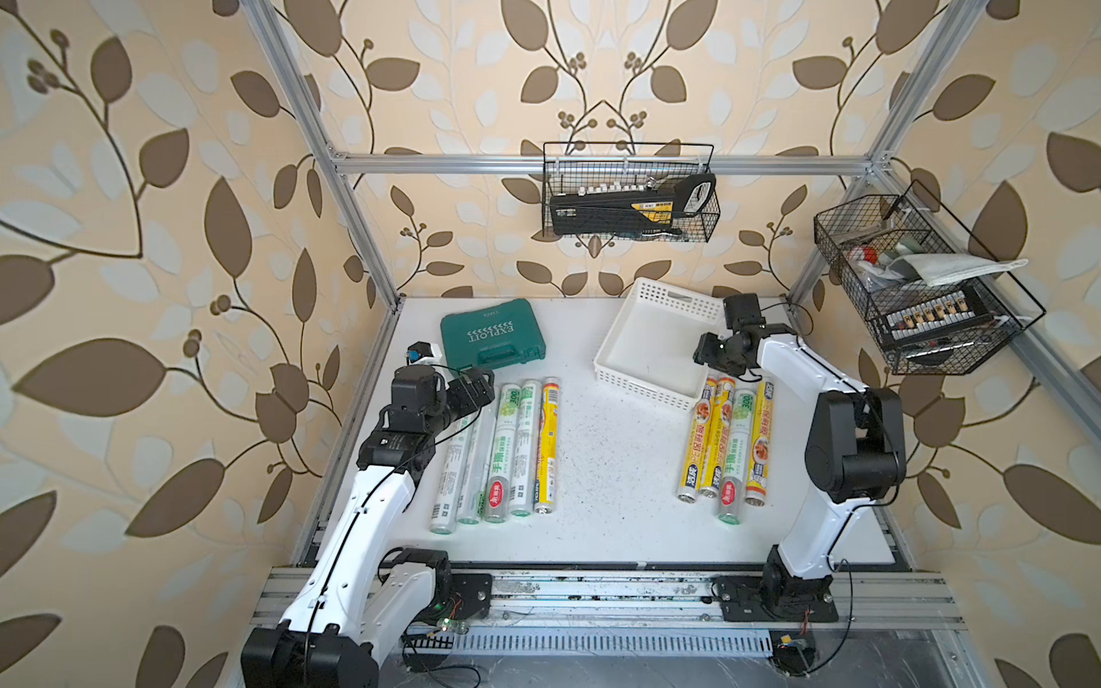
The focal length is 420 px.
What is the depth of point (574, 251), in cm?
113.9
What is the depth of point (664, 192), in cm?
81.6
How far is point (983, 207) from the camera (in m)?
0.700
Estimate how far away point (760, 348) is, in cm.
69.0
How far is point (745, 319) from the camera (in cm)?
77.2
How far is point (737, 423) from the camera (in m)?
0.930
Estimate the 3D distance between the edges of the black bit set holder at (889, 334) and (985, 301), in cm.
13.0
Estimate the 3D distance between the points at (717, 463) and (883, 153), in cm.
74.3
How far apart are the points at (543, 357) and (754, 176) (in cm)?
66.0
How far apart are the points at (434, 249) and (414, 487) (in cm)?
74.8
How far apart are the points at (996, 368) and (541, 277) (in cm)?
96.1
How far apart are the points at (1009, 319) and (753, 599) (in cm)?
60.1
